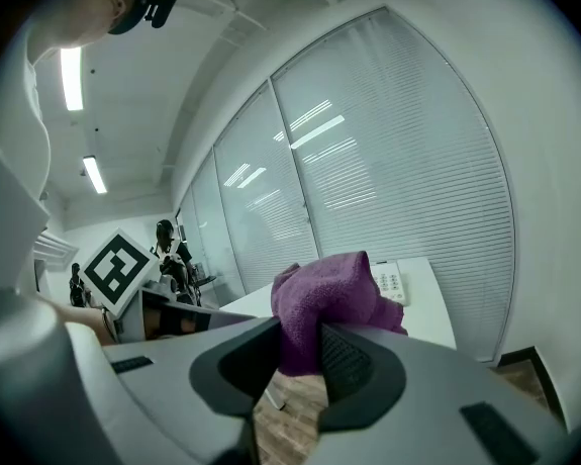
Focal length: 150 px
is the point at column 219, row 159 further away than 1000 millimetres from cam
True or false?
True
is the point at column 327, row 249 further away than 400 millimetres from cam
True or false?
True
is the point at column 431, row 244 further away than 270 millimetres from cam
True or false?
True
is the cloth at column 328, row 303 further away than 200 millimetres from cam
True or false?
False
